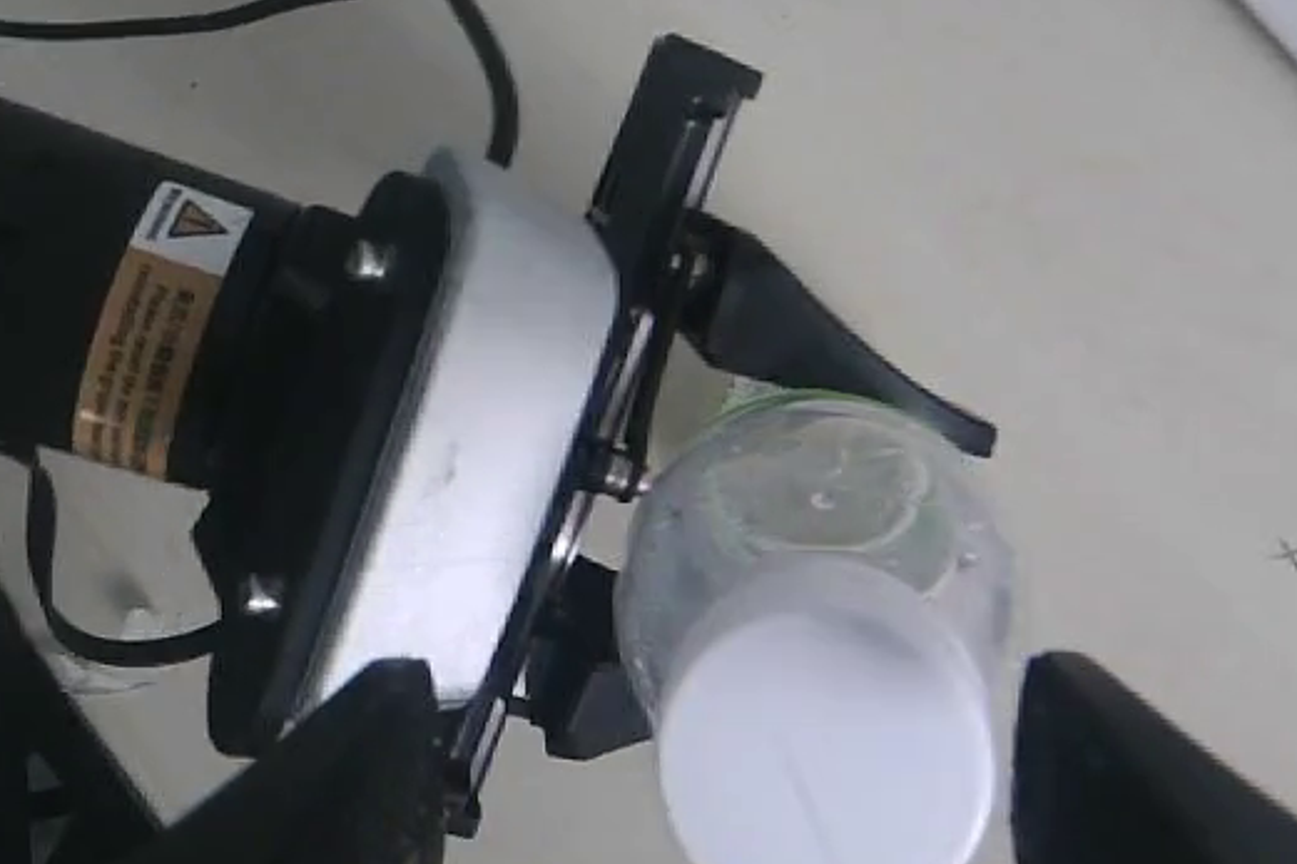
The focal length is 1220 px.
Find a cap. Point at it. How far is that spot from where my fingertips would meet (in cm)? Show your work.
Where the fingertips would meet: at (734, 749), depth ≈ 12.0 cm
Cap: at (825, 733), depth ≈ 13.8 cm
Forward = object depth - fingertip depth = 13.8 - 12.0 = 1.8 cm
Right of the fingertips ≈ 1.0 cm
Down from the fingertips ≈ 0.3 cm
Total distance = √(forward² + right² + down²) = √(1.8² + 1.0² + 0.3²) = 2.1 cm
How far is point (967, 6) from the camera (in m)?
0.372
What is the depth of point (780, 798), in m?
0.139
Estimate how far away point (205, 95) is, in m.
0.410
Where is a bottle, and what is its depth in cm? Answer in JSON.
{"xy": [812, 588], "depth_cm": 14.5}
